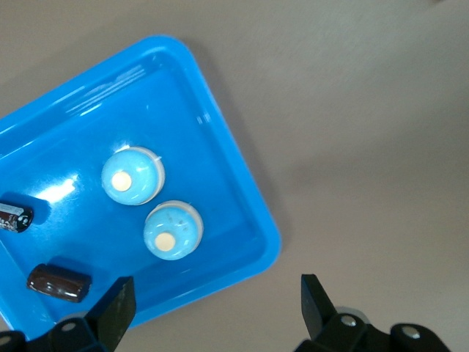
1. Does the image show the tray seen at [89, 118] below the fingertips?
No.
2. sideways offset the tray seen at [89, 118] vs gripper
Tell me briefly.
Looks like 149 mm to the left.
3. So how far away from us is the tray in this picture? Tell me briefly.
Depth: 310 mm.
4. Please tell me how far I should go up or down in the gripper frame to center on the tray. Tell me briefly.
Approximately 107 mm up.
